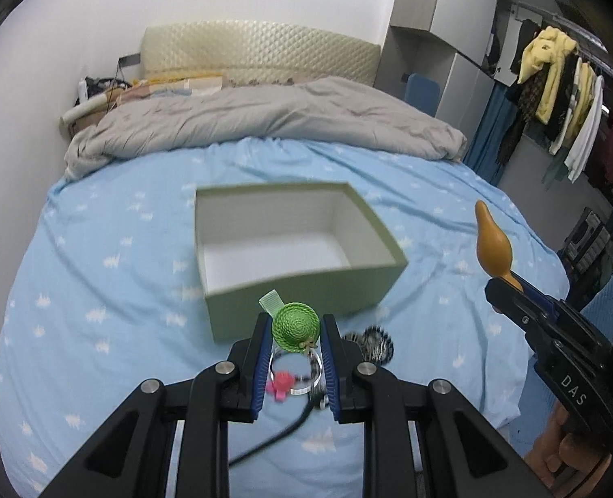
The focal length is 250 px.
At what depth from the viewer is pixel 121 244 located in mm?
352

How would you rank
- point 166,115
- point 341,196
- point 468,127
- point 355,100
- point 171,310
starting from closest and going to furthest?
point 171,310 < point 341,196 < point 166,115 < point 355,100 < point 468,127

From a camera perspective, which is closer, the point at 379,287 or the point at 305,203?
the point at 379,287

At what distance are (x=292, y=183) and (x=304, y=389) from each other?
0.283 m

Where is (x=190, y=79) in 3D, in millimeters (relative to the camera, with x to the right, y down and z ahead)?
(-655, -989, 1082)

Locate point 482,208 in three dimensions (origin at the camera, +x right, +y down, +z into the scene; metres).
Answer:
(0.135, -0.032, 0.156)

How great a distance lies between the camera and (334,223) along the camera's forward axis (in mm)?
457

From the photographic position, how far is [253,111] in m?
0.685

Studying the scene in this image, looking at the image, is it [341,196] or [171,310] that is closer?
[171,310]

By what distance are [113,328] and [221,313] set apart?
0.183 metres

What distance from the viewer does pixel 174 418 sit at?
57 mm

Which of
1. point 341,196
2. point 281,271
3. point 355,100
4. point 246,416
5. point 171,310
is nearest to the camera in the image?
point 246,416

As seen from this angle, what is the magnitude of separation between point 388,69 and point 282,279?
88.02 inches

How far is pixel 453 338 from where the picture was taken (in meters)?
0.342

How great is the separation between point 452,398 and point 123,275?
418 millimetres

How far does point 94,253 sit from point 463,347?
2.131 ft

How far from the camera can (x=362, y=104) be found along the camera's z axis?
1.060 meters

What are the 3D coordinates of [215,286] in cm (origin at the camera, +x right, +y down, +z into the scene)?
(-12.9, 5.3, 33.6)

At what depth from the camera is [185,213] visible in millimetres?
435

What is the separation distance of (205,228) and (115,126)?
58.4 centimetres

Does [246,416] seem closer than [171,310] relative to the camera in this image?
Yes

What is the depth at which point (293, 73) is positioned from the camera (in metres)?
1.485

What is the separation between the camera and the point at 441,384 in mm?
62
